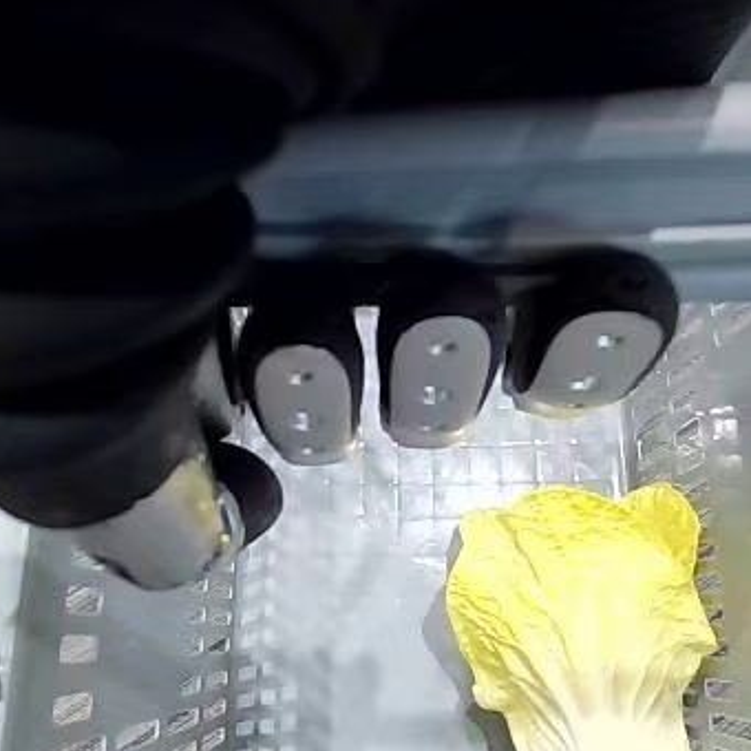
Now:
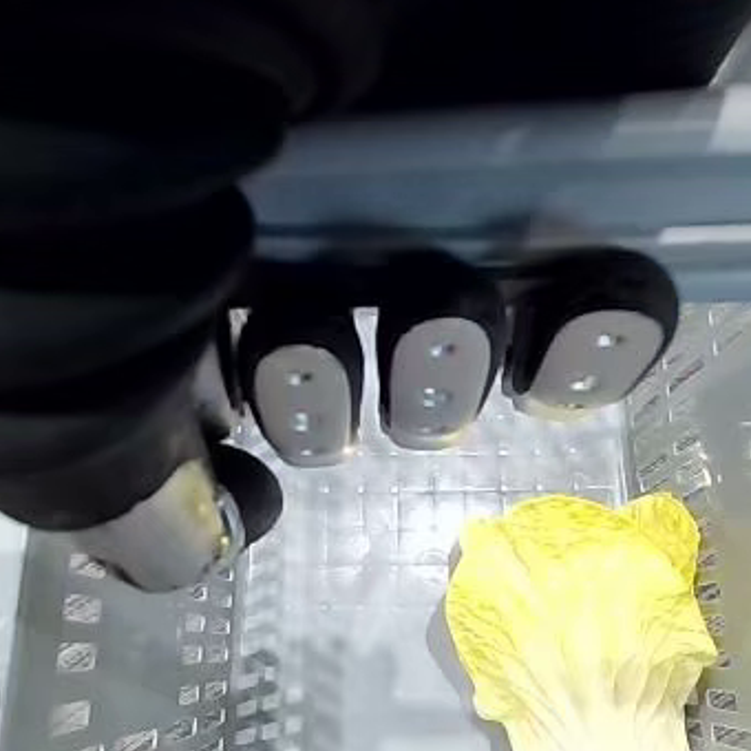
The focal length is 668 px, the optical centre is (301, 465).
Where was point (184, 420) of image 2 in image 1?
on the gripper
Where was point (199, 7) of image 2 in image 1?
on the gripper
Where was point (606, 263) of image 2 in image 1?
on the gripper
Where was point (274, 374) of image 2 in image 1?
on the gripper
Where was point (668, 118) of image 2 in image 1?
on the gripper
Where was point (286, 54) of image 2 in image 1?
on the gripper
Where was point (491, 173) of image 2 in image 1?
on the gripper
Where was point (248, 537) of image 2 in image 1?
on the gripper
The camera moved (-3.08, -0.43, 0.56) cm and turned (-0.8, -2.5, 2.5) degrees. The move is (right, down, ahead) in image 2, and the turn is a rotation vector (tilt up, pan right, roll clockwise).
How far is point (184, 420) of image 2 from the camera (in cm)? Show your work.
In image 1: it moves with the camera, so can't triangulate
Depth: about 6.9 cm
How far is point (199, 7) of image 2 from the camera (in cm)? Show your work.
In image 1: it moves with the camera, so can't triangulate
Depth: about 4.1 cm
